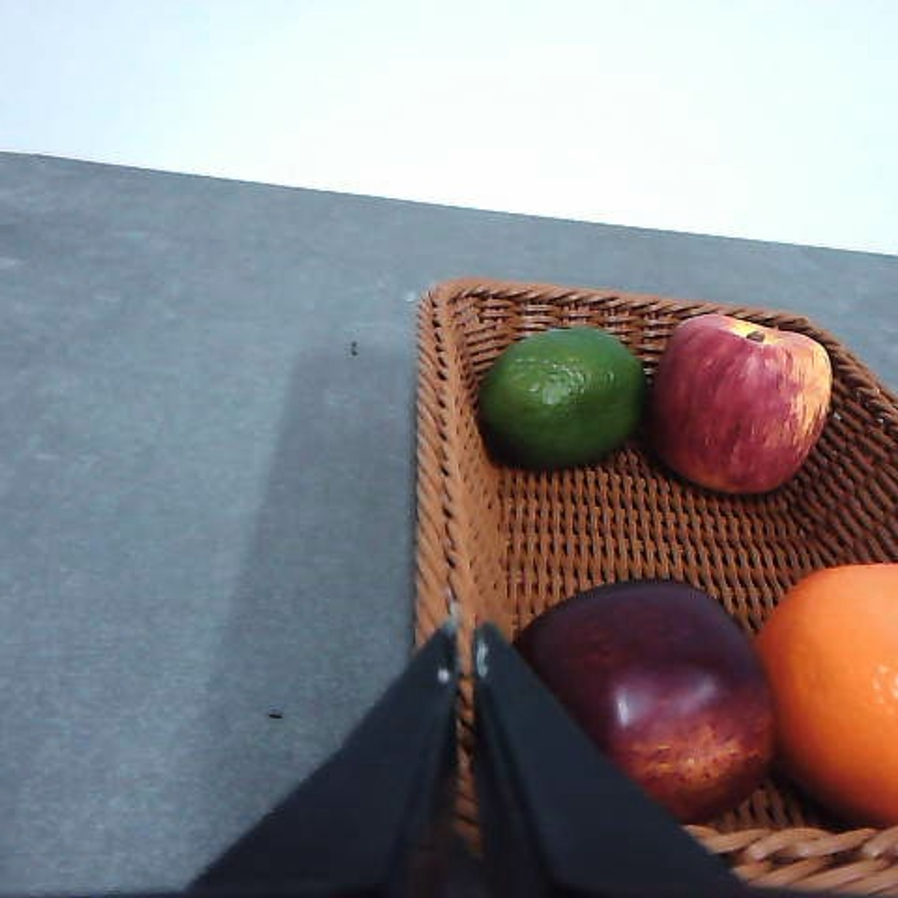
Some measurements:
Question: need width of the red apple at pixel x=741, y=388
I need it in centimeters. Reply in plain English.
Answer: Best guess: 6.9 cm.

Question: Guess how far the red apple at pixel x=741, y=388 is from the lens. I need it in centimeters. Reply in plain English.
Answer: I'd estimate 33.2 cm.

